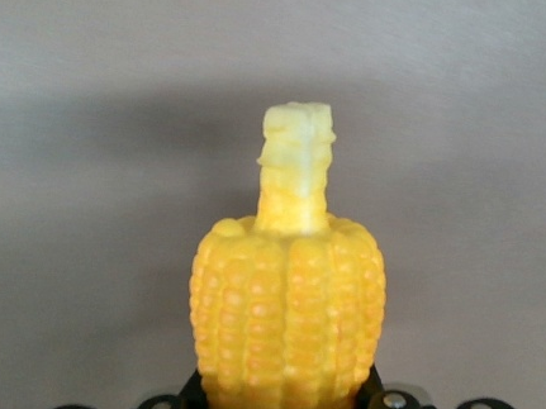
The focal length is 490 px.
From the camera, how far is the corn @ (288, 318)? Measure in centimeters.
Depth: 11.1 centimeters.

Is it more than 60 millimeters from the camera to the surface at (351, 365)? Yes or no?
yes

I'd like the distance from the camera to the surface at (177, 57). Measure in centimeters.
About 20.2 centimeters.

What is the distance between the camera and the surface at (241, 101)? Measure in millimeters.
Maybe 204 millimeters.

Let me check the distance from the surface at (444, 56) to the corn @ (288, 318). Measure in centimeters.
Roughly 13.3 centimeters in a straight line.

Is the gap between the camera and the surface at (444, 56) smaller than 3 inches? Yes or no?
no

